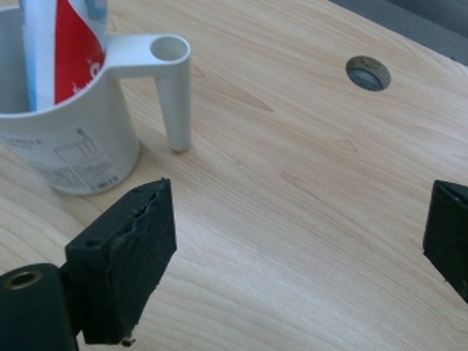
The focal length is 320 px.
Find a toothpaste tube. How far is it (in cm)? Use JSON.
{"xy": [63, 22], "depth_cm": 14.3}
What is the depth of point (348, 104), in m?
0.307
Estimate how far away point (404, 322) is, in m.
0.222
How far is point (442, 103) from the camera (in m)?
0.331
